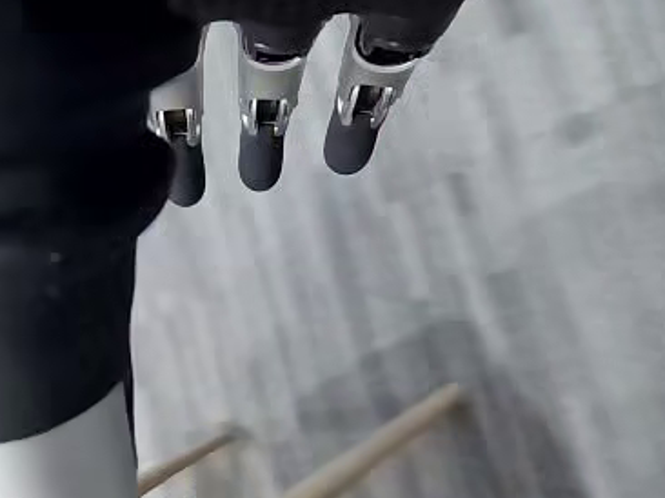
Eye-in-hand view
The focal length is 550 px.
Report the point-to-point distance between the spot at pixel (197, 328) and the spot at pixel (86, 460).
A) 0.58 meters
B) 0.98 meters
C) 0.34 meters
B
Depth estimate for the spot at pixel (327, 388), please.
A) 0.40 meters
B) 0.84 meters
B
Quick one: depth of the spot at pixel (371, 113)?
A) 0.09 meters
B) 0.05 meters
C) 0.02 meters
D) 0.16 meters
D
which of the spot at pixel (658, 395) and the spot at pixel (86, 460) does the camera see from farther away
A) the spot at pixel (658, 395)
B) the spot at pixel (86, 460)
A
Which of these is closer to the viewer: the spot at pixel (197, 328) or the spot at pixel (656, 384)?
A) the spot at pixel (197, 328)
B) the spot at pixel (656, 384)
B
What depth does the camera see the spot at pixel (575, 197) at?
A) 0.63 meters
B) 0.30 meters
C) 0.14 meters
A
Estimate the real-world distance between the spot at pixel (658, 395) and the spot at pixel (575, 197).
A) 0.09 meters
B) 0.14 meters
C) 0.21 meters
C
